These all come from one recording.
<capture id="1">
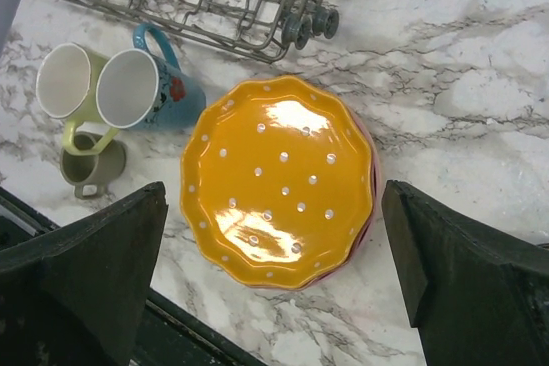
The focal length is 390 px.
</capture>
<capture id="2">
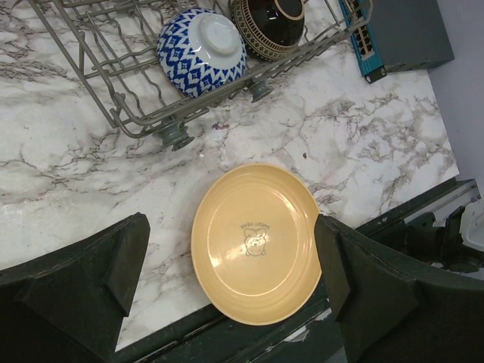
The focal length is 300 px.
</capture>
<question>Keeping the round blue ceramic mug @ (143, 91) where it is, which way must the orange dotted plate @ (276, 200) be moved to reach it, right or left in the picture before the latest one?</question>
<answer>left</answer>
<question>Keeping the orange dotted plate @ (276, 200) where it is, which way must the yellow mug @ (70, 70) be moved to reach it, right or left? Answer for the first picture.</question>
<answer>right</answer>
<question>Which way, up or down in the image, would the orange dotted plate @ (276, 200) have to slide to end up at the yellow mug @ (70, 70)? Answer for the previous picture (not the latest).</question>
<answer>up</answer>
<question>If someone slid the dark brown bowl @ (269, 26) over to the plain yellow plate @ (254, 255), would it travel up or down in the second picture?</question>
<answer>down</answer>
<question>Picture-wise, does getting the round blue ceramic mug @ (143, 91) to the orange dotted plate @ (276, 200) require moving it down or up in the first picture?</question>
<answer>down</answer>
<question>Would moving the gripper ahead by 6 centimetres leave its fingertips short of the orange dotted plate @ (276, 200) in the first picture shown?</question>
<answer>yes</answer>
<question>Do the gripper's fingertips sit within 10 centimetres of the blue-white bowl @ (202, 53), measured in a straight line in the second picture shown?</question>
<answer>no</answer>
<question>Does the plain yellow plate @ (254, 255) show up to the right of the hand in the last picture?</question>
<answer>yes</answer>
